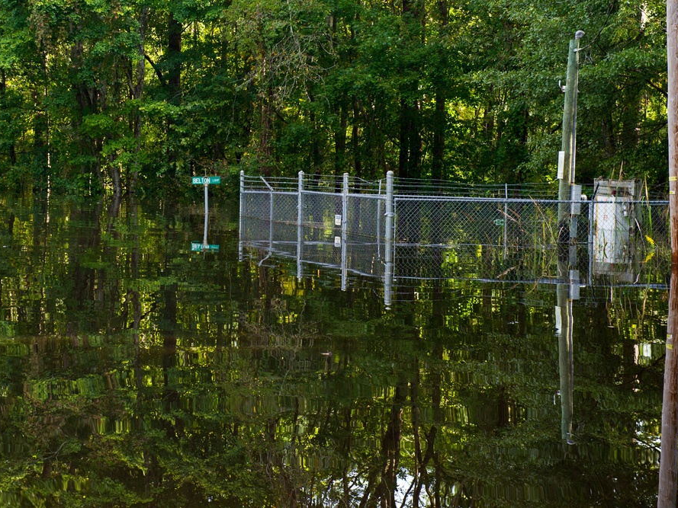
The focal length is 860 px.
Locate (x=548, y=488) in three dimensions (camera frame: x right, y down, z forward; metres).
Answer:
(1.14, 1.27, 4.66)

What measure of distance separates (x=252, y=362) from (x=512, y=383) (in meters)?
2.21

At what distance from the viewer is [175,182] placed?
46840 mm

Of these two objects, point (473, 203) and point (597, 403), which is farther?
point (473, 203)

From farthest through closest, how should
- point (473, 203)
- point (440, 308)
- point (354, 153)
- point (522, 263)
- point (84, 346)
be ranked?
1. point (354, 153)
2. point (473, 203)
3. point (522, 263)
4. point (440, 308)
5. point (84, 346)

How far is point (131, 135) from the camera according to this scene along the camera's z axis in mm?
45675

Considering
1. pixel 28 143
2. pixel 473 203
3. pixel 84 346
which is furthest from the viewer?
pixel 28 143

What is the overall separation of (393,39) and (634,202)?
2093 centimetres

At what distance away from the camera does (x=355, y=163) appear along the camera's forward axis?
143 feet

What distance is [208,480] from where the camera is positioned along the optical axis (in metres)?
4.66

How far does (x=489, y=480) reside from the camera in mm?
4749

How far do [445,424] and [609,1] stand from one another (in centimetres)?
1904

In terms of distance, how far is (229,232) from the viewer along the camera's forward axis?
22.8 metres

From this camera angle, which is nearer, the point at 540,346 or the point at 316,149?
the point at 540,346

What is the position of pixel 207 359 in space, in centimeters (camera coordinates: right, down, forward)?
(-114, 92, 744)

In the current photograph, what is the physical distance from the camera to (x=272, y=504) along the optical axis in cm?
439

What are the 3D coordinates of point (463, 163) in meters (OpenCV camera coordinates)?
(6.16, -4.50, 42.65)

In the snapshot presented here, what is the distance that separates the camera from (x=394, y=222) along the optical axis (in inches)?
778

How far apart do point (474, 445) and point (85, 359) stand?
12.1 ft

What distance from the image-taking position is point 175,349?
25.8ft

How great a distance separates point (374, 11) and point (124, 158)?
14.8m

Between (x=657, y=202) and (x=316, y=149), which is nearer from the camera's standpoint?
(x=657, y=202)

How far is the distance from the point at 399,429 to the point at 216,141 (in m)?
39.8
